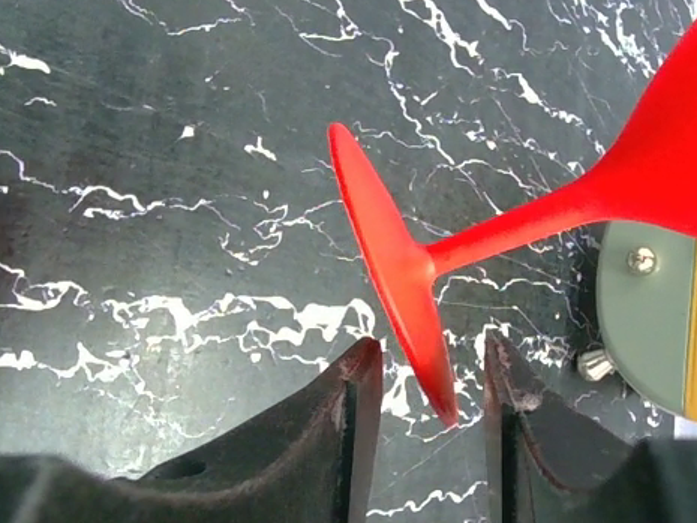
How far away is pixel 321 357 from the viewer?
32.0cm

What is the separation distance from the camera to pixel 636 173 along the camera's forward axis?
13.6cm

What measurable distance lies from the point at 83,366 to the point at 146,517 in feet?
0.70

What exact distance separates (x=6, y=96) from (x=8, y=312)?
0.231 ft

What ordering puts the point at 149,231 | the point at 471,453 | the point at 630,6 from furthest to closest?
the point at 630,6
the point at 471,453
the point at 149,231

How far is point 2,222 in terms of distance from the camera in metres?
0.23

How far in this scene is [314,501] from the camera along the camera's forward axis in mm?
91

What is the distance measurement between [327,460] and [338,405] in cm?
1.0

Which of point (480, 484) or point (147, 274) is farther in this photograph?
point (480, 484)

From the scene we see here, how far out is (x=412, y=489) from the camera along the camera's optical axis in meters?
0.36

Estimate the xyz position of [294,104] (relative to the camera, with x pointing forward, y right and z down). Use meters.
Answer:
(0.315, -0.024, -0.074)

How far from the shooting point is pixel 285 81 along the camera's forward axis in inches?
12.28

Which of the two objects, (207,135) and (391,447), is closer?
(207,135)

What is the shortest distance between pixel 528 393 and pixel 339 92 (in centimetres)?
25.9

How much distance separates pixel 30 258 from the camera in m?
0.24

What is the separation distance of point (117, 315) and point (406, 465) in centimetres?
18.1

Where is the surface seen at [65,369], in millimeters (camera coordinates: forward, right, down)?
(242, -96, 37)

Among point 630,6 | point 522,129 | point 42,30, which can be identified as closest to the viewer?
point 42,30

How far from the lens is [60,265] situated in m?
0.24

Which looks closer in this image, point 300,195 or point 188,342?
point 188,342

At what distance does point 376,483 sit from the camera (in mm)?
342

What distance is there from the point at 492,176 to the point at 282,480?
37.3 centimetres

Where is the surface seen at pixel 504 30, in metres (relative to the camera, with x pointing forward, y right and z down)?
(0.443, 0.109, -0.161)
